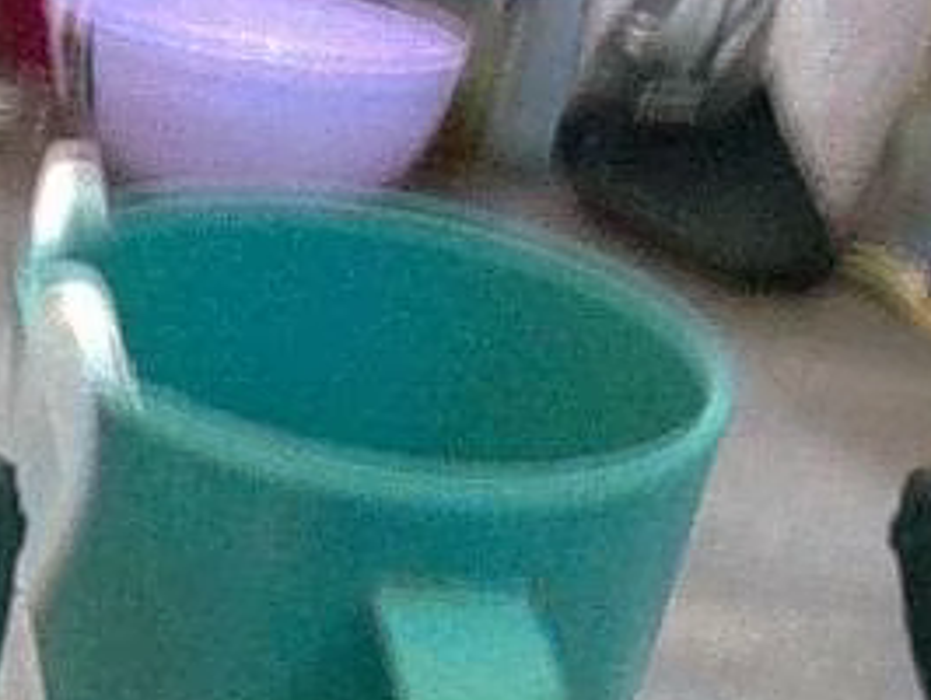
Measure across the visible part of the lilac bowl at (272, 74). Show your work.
Actual size ≈ 12.5 cm
Endpoints: (52, 62), (454, 85)
Apparent size = √((454 − 52)² + (85 − 62)²) = 403 px
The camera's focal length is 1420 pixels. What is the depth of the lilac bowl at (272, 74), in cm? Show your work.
Distance from the camera = focal length × actual size / apparent size = 1420 × 12.5 / 403 = 44.0 cm
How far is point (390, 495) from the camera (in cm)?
12.6
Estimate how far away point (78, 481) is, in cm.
13.5
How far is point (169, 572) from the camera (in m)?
0.133
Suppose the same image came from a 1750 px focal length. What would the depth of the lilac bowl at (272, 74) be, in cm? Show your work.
Distance from the camera = focal length × actual size / apparent size = 1750 × 12.5 / 403 = 54.3 cm
